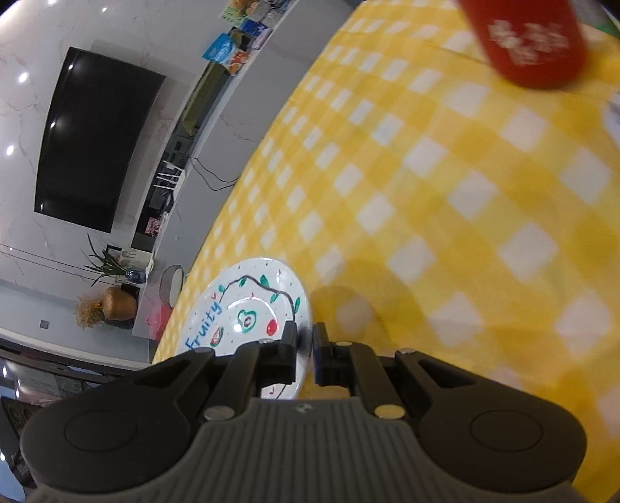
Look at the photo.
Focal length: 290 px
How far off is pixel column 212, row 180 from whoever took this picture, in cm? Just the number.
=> 164.2
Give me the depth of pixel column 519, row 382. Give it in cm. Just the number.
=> 11.9
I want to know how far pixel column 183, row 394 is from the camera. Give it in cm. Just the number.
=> 6.3
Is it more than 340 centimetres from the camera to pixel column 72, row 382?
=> no
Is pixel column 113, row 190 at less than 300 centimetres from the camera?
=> yes
